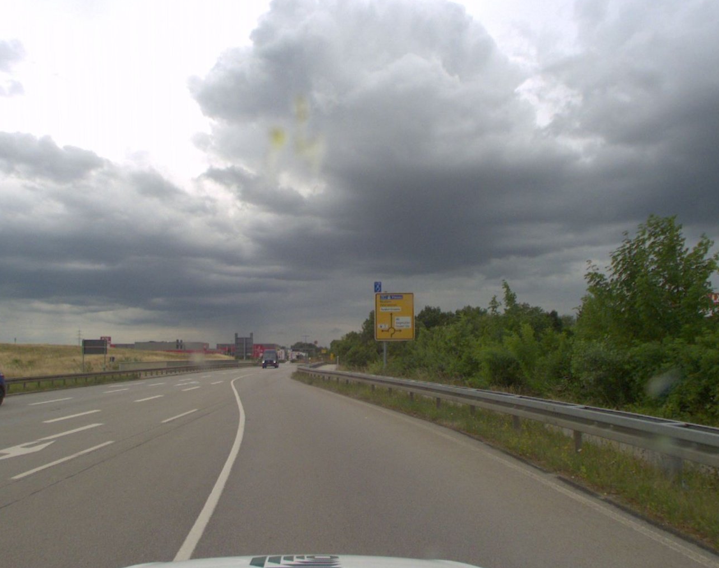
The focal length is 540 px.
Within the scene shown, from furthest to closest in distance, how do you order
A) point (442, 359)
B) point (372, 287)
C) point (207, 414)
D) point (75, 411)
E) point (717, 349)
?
1. point (372, 287)
2. point (442, 359)
3. point (75, 411)
4. point (207, 414)
5. point (717, 349)

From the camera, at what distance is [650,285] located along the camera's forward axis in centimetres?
1341

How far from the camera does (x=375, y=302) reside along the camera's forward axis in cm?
3289

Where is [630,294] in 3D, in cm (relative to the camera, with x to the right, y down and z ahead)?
(676, 36, 1505)

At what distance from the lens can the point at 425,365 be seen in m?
28.1

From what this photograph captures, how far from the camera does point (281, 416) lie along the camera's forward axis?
13102 mm

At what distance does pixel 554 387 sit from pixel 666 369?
4540 mm

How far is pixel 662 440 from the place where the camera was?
5.90 metres

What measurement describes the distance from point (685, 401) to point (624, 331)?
12.6ft

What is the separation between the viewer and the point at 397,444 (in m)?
9.00

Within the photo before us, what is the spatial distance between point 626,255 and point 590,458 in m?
8.36

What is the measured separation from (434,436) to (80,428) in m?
7.58

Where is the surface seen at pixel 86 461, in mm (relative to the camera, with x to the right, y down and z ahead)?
(-4062, 2577, 7350)

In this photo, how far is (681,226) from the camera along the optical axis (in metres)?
14.5

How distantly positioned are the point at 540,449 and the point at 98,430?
8560mm

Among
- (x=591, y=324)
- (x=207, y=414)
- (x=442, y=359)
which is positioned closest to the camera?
(x=207, y=414)

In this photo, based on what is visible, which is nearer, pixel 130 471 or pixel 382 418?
pixel 130 471

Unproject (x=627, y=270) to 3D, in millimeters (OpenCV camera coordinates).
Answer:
(6279, -231, 14203)

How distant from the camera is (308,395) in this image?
19753 millimetres

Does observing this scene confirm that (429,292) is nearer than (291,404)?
No

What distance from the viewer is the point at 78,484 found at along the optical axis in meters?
5.99

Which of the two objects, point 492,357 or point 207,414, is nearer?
point 207,414

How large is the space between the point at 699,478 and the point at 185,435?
797 centimetres
